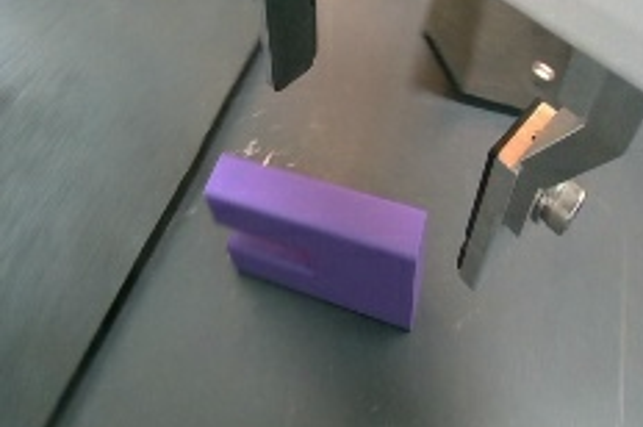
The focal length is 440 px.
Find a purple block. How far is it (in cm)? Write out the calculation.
Position in the image: (345, 248)
Opposite edges: (210, 201), (420, 271)
Size in the image = sqrt((420 - 210)^2 + (271 - 201)^2) = 221 px
Actual size: about 9.8 cm
Depth = focal length * actual size / size in the image = 440 * 9.8 / 221 = 19.5 cm
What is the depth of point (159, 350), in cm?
22.6
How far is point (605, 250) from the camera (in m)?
0.229
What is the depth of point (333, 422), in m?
0.203
